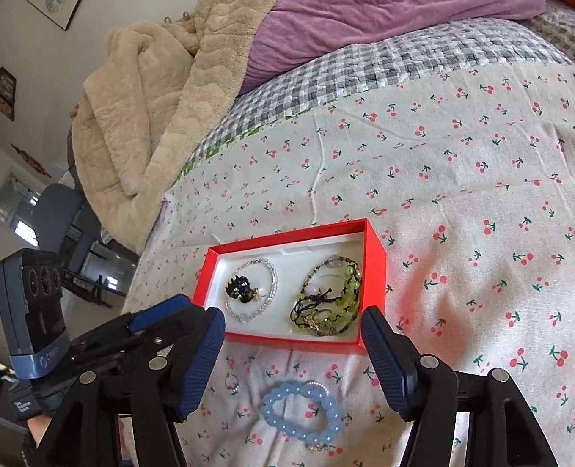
Determine the distance from the surface at (x=152, y=112) to the surface at (x=194, y=238).
a: 112 cm
b: 55 cm
c: 27 cm
b
Determine the distance from the surface at (x=385, y=452) to the surface at (x=217, y=302).
a: 21 cm
b: 11 cm
a
Determine the distance from the surface at (x=235, y=345) to the surface at (x=511, y=283).
a: 18 cm
b: 39 cm
c: 57 cm
d: 26 cm
d
Out of the surface at (x=194, y=238) and the surface at (x=511, y=283), which one is the farther away?
a: the surface at (x=194, y=238)
b: the surface at (x=511, y=283)
a
Please tell me the depth of the surface at (x=385, y=452) as seen from the camera.
a: 12 cm
b: 8 cm
a
